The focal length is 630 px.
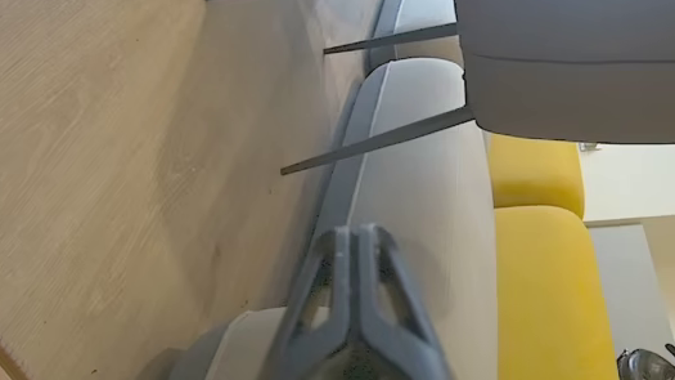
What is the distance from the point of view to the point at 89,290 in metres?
0.740

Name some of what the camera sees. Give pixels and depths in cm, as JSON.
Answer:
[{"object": "grey chair", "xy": [643, 18], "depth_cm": 90.3}]

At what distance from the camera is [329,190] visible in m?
1.440

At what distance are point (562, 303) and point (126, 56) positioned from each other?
4.781 ft

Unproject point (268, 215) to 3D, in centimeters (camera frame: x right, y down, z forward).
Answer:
(-13.3, 4.8, 122.4)

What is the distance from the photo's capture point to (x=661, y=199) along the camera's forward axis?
8.590 ft

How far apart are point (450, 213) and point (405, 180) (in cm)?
14.0

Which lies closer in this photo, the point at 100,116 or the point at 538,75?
the point at 100,116

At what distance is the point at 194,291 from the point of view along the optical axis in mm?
948

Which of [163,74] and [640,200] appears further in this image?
[640,200]

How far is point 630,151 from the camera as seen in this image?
2.870 meters

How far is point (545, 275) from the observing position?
193.3 centimetres

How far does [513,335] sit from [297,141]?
34.06 inches

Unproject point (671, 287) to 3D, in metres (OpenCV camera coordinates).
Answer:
(1.542, 0.451, 2.837)

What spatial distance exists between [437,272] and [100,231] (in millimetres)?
611

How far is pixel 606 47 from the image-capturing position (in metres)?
0.948

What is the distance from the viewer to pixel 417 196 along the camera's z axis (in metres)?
1.341

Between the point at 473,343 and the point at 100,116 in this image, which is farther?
the point at 473,343
